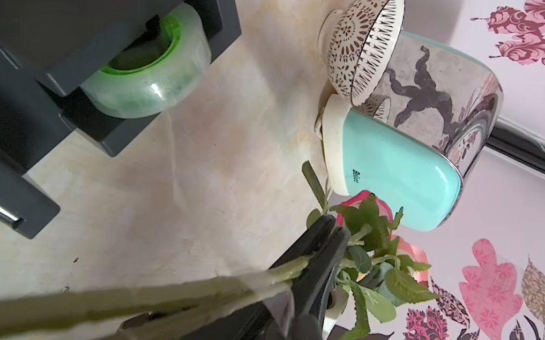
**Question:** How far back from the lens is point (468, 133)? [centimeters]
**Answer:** 42.6 centimeters

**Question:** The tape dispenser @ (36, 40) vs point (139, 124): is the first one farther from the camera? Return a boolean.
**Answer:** False

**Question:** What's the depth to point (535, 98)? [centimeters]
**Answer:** 61.3 centimeters

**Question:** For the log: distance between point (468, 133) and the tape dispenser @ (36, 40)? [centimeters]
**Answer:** 44.4 centimeters

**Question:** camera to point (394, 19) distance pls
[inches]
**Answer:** 14.9 inches

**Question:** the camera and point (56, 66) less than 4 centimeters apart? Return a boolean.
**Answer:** False

